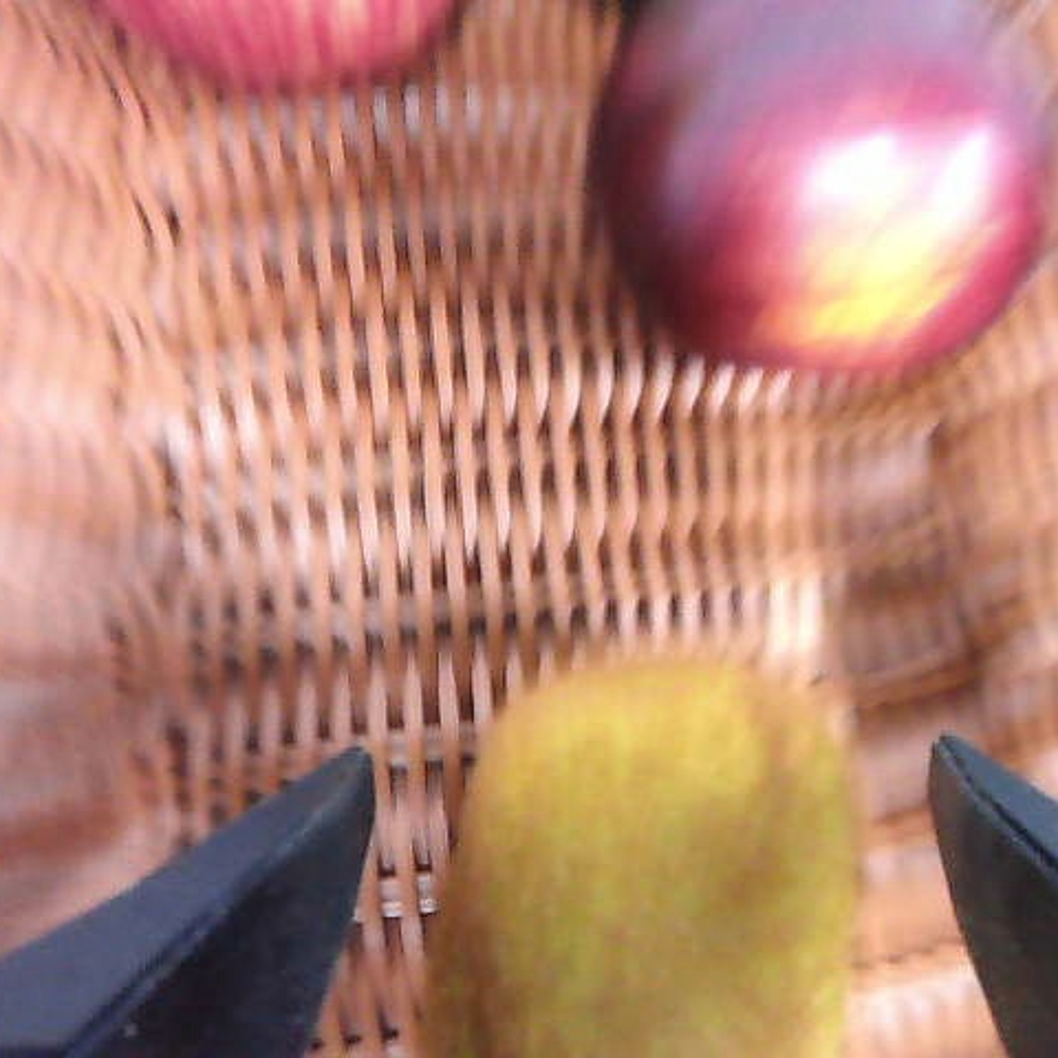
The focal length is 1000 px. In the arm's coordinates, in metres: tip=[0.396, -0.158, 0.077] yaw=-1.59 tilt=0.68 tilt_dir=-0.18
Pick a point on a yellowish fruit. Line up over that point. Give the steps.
Yellowish fruit: pixel (651, 862)
Spot straight below the gripper: (664, 770)
Offset right in the picture ≈ -0.003 m
Offset up in the picture ≈ -0.010 m
Picture right, in the arm's axes = (cos(yaw), sin(yaw)) = (cos(-1.59), sin(-1.59)) = (-0.019, -1.000)
Picture up, in the arm's axes = (-sin(yaw), cos(yaw)) = (1.000, -0.019)
Move = offset right × picture right + offset up × picture up = -0.003 × (-0.019, -1.000) + (-0.010) × (1.000, -0.019) = (-0.010, 0.003) m
Target = tip + move = (0.396, -0.158) + (-0.010, 0.003) = (0.386, -0.155) m
Length of the move = √((-0.010)² + 0.003²) = 0.010 m
Already lined up (within 0.02 m)? 0.010 < 0.02, so yes
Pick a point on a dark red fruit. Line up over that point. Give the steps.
Dark red fruit: pixel (827, 179)
Spot straight below the gripper: (664, 770)
Offset right in the picture ≈ 0.019 m
Offset up in the picture ≈ 0.073 m
Picture right, in the arm's axes = (cos(yaw), sin(yaw)) = (cos(-1.59), sin(-1.59)) = (-0.019, -1.000)
Picture up, in the arm's axes = (-sin(yaw), cos(yaw)) = (1.000, -0.019)
Move = offset right × picture right + offset up × picture up = 0.019 × (-0.019, -1.000) + 0.073 × (1.000, -0.019) = (0.073, -0.020) m
Target = tip + move = (0.396, -0.158) + (0.073, -0.020) = (0.469, -0.178) m
Length of the move = √(0.073² + (-0.020)²) = 0.076 m
Already lined up (within 0.02 m)? 0.076 ≥ 0.02, so no
